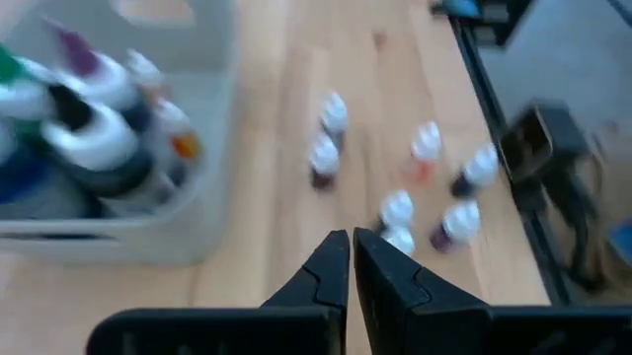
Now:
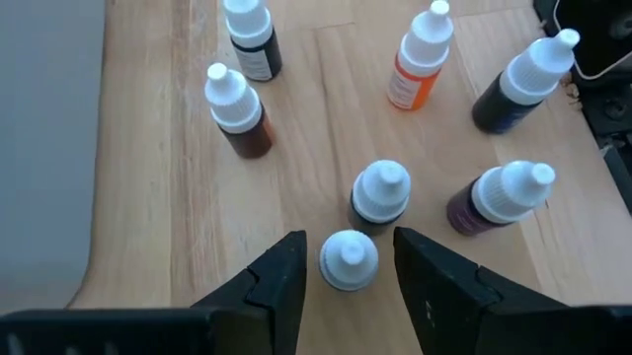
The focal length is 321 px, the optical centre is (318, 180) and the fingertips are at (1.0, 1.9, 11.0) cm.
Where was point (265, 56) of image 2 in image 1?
[338, 140]
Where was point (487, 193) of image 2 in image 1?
[450, 220]
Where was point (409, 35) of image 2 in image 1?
[416, 137]
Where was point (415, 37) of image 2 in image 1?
[419, 139]
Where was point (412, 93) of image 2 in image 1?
[416, 172]
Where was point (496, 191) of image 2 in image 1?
[454, 219]
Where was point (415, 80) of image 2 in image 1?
[418, 163]
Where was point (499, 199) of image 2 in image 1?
[455, 223]
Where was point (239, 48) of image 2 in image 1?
[326, 132]
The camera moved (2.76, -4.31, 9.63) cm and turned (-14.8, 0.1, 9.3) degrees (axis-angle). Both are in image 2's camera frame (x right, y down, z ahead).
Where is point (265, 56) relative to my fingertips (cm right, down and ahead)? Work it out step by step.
In image 1: (338, 140)
Lens distortion: small
Without the rotation = (338, 140) rotated by (14.8, -0.1, -9.3) degrees = (325, 48)
Shift in x = 325 - 265 = 60 px
Pixels from centre = 325 - 318 = 7 px
Depth = (focal length * move right - pixels from centre * move ahead) / shift = (321 * 2.76 - 7 * 9.63) / 60 = (885.96 - 67.41) / 60 = 818.55 / 60 = 13.6 cm
Right of the camera = (x - centre x) * depth / focal length = (265 - 318) * 13.6 / 321 = -2.2 cm
Down from the camera = (y - centre y) * depth / focal length = (56 - 180) * 13.6 / 321 = -5.3 cm
From the fingertips = (right, down, depth) - fingertips = (-2.2, -5.3, 13.6) - (1.0, 1.9, 11.0) = (-3.2, -7.2, 2.6) cm
Between the fingers? no
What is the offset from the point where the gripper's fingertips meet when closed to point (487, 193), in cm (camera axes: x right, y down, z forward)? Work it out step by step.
In image 1: (450, 220)
Lens distortion: small
Without the rotation = (450, 220) rotated by (14.8, -0.1, -9.3) degrees = (449, 115)
Shift in y = 115 - 193 = -78 px
Pixels from centre = 115 - 180 = -65 px
Depth = (focal length * move down - pixels from centre * move ahead) / shift = (321 * (-4.31) - (-65) * 9.63) / (-78) = (-1383.51 - (-625.95)) / (-78) = -757.56 / (-78) = 9.7 cm
Right of the camera = (x - centre x) * depth / focal length = (487 - 318) * 9.7 / 321 = 5.1 cm
Down from the camera = (y - centre y) * depth / focal length = (193 - 180) * 9.7 / 321 = 0.4 cm
From the fingertips = (right, down, depth) - fingertips = (5.1, 0.4, 9.7) - (1.0, 1.9, 11.0) = (4.1, -1.5, -1.3) cm
Between the fingers? no
